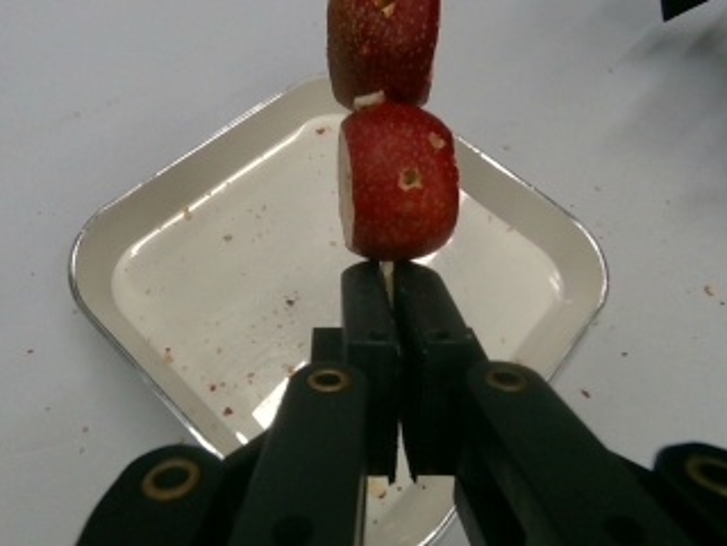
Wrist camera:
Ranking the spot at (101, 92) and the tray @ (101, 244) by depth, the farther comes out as the spot at (101, 92).
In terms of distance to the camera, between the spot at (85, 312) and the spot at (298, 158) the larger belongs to the spot at (298, 158).
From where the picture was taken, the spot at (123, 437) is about 0.15m away.
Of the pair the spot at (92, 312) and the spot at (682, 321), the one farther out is the spot at (682, 321).
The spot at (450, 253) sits 0.20m from the camera.
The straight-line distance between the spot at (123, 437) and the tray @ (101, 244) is 0.07m.
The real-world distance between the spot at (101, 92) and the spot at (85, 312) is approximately 0.12m.
